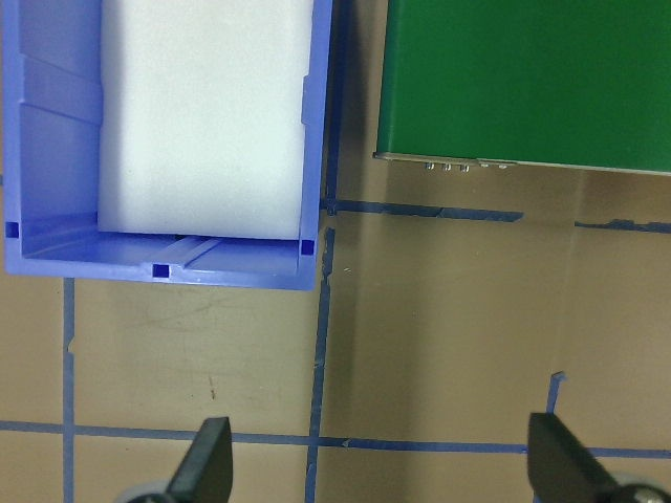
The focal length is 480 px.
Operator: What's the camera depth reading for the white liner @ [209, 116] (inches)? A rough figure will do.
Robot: 16
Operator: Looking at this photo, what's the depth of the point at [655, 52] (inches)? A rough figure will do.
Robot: 15
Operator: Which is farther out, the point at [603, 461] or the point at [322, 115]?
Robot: point at [603, 461]
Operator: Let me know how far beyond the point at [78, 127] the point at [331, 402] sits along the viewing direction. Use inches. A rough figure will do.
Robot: 4
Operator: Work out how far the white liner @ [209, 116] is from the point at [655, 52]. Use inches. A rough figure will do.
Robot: 14
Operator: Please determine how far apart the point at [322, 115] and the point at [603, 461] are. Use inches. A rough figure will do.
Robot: 18
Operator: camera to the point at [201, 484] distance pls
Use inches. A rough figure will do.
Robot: 4
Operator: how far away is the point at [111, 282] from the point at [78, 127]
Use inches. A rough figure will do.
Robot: 6
